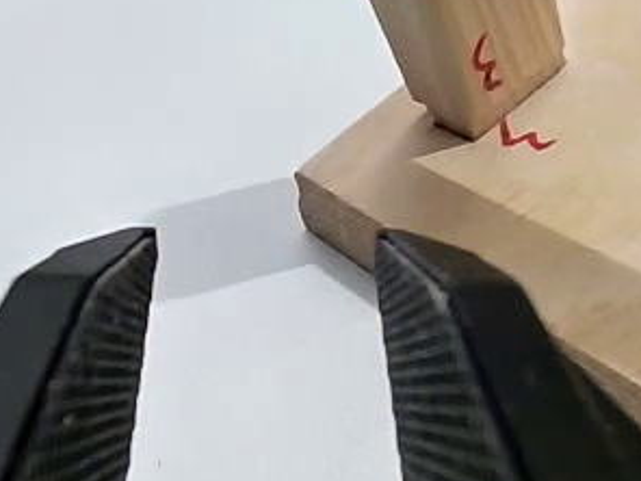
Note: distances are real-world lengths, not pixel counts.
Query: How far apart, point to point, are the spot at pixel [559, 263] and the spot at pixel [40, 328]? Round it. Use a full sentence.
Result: The spot at pixel [40, 328] lies at a distance from the spot at pixel [559, 263] of about 10 cm.
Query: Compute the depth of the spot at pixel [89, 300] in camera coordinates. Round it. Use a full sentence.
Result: Seen from the camera, the spot at pixel [89, 300] lies at a depth of 7 cm.
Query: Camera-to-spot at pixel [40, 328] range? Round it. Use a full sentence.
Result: The picture puts the spot at pixel [40, 328] at a depth of 7 cm.
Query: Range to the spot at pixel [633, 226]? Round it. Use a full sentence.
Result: Along the camera's viewing axis, the spot at pixel [633, 226] is 14 cm out.
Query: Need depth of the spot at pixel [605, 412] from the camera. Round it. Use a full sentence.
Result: The picture puts the spot at pixel [605, 412] at a depth of 6 cm.
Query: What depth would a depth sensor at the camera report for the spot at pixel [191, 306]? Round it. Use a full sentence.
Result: In this image, the depth of the spot at pixel [191, 306] is roughly 18 cm.
